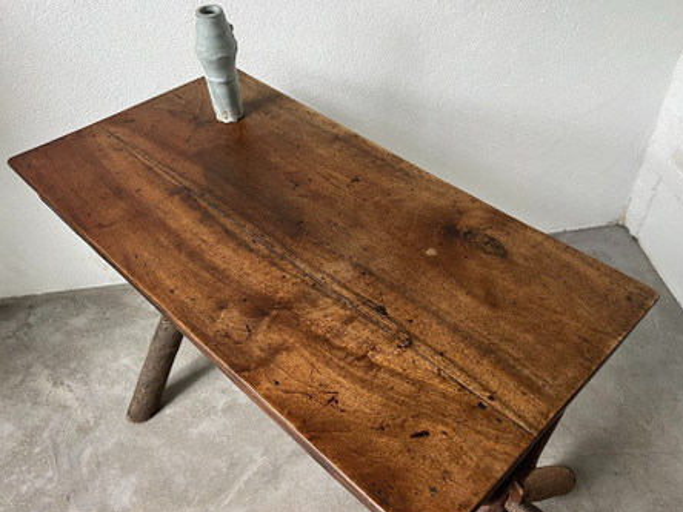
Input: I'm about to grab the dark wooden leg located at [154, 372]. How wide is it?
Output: Close to 6 cm.
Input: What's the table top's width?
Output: My estimate is 53 cm.
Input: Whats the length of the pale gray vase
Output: Around 22 cm long.
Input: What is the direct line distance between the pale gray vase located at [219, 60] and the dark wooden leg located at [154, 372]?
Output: The distance is about 72 cm.
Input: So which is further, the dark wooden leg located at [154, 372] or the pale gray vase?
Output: The dark wooden leg.
